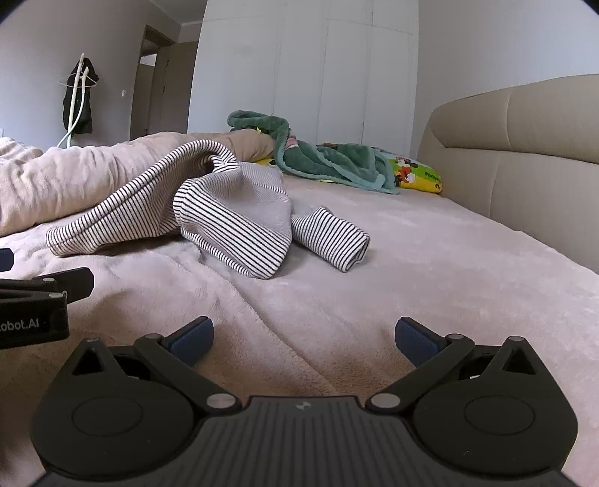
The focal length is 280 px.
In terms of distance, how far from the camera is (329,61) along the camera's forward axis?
182.7 centimetres

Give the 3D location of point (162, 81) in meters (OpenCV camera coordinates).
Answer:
(-1.818, -2.250, 2.745)

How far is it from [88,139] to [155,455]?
2.71m

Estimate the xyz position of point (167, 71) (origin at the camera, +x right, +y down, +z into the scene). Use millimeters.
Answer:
(-1736, -2359, 2698)

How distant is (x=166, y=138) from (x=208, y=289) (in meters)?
0.67

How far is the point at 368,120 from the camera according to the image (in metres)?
1.99

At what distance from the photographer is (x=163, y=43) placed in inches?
98.33

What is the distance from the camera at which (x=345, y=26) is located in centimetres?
168.4

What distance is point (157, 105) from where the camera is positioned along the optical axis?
112.53 inches

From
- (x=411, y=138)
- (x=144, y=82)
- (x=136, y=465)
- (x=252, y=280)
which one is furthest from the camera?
(x=144, y=82)

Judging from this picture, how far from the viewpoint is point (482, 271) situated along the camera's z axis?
292 millimetres

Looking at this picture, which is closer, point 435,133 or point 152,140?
point 152,140

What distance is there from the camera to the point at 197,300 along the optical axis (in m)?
0.17

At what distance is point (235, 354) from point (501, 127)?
1.08 metres

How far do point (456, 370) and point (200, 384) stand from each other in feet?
0.23

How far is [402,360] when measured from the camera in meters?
0.14

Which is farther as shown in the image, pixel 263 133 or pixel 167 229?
pixel 263 133

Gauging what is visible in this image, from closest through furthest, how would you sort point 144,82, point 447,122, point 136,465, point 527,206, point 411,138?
point 136,465
point 527,206
point 447,122
point 411,138
point 144,82

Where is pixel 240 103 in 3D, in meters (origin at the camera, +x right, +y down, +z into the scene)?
(-0.510, -1.253, 2.017)

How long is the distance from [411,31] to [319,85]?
0.98m

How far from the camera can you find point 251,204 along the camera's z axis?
267mm

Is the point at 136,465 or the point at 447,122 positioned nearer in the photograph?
the point at 136,465

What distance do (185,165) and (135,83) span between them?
323.9 centimetres
